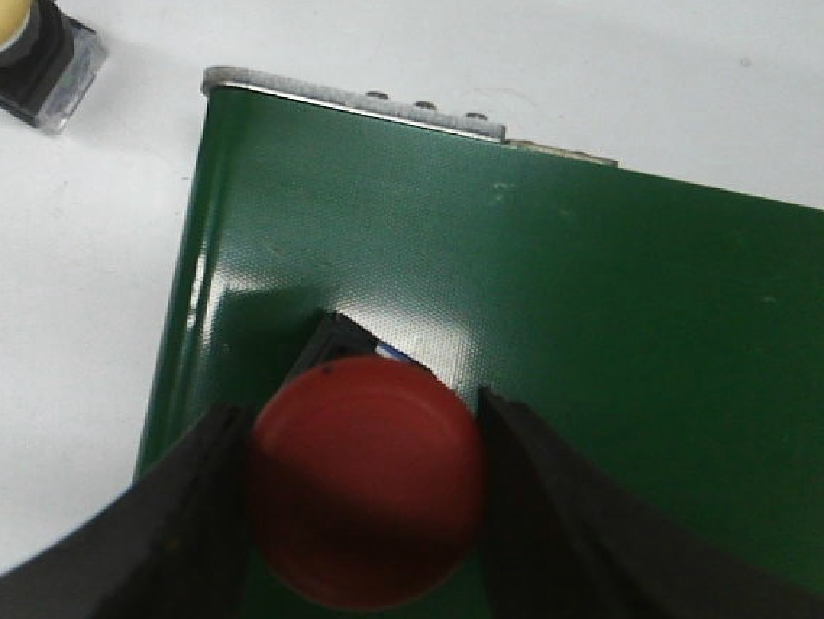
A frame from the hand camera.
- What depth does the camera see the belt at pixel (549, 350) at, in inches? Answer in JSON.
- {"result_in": 7.5}
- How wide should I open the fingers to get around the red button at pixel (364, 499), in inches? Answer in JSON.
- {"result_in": 1.6}
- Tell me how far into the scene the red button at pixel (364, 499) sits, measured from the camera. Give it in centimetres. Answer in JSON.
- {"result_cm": 11.1}
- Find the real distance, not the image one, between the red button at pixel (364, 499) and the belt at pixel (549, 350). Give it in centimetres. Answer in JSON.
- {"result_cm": 9.6}
